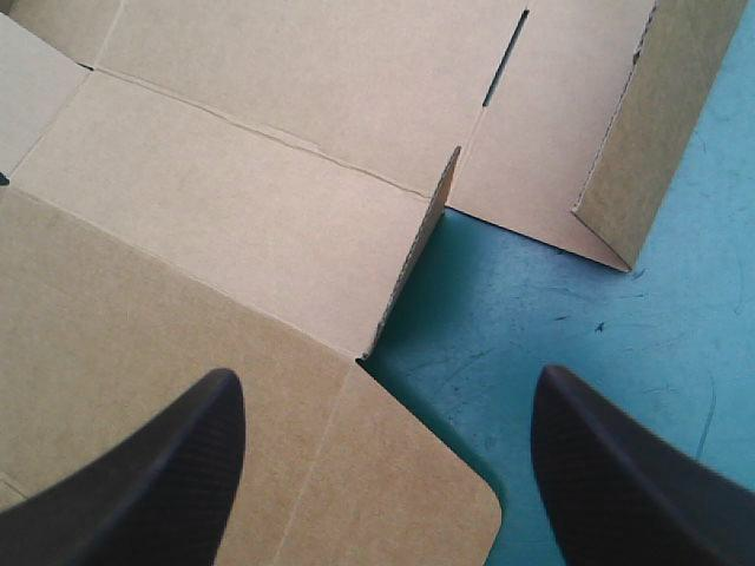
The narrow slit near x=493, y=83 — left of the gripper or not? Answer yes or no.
No.
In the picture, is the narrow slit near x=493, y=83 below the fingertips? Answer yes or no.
No.
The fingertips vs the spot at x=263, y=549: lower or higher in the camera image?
Higher.
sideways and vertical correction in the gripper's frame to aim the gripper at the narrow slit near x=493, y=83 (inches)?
right 2.6 and up 1.9
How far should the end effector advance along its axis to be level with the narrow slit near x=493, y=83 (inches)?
9.6
